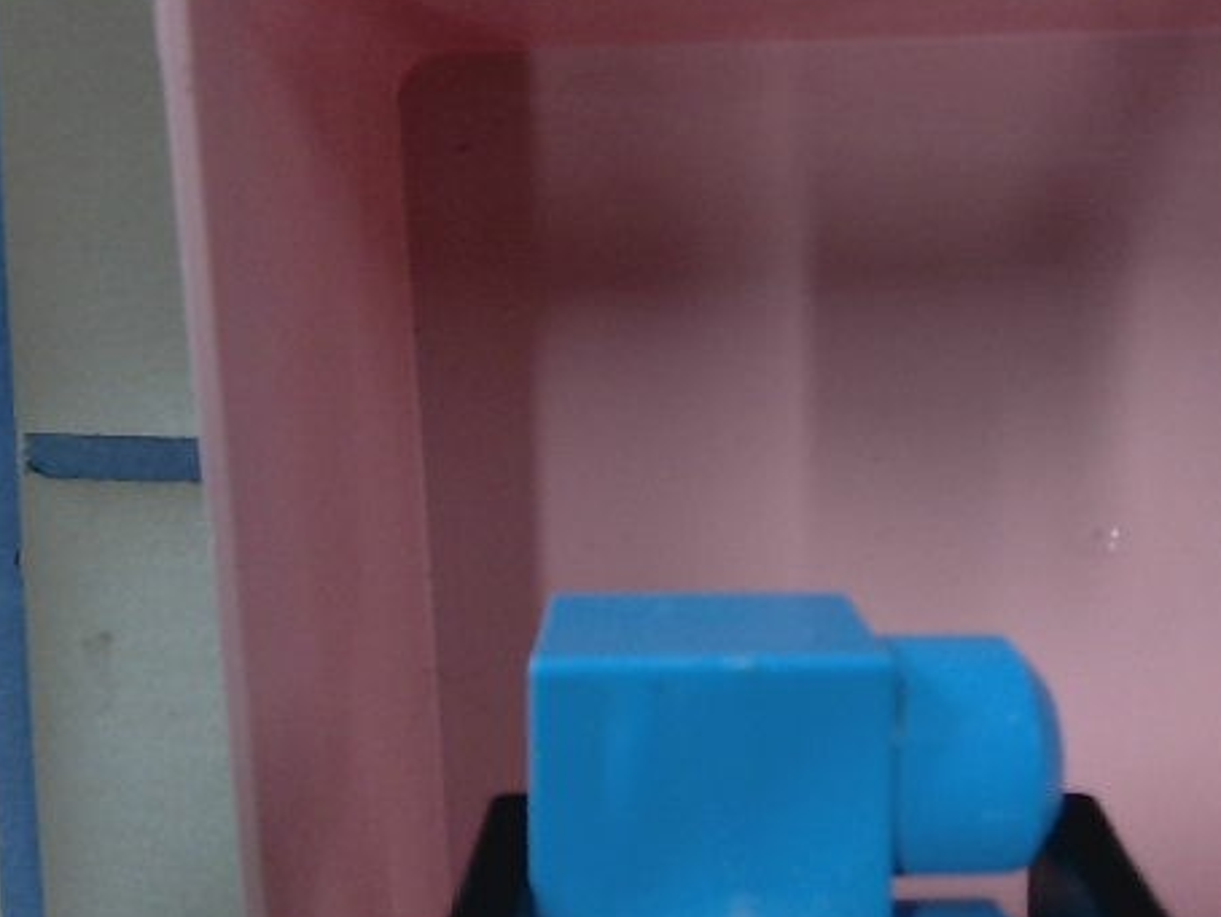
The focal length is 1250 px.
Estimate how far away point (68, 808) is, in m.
0.291
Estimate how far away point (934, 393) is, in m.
0.280
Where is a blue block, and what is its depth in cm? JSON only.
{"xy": [711, 735], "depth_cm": 12.6}
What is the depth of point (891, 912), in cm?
12.8
